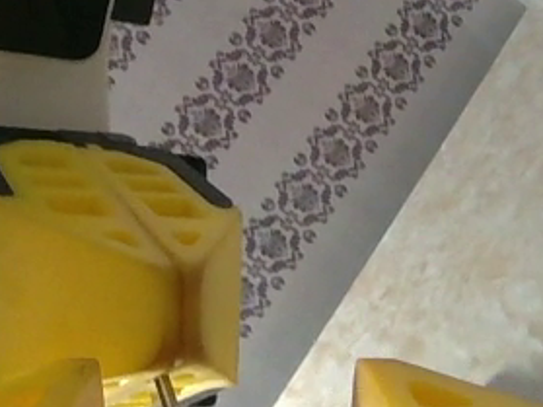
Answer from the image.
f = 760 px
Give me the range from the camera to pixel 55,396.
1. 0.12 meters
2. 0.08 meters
2. 0.08 meters
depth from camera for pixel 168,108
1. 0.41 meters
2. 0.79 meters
2. 0.79 meters
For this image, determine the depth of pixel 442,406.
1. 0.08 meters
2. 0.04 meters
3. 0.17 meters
1. 0.08 meters
